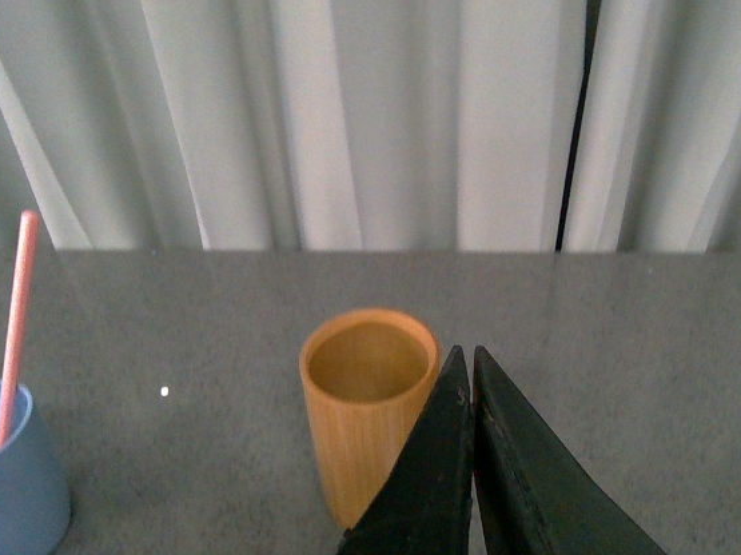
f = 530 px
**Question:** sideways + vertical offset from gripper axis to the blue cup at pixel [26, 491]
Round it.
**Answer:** The in-plane displacement from the gripper axis to the blue cup at pixel [26, 491] amounts to 9 inches to the left and 8 inches down.

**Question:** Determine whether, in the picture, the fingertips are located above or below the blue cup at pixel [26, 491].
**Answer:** The fingertips appear above the blue cup at pixel [26, 491] in the picture.

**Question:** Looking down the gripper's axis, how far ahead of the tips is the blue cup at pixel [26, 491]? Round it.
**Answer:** The fingertips would come level with the blue cup at pixel [26, 491] after a forward move of 4 inches.

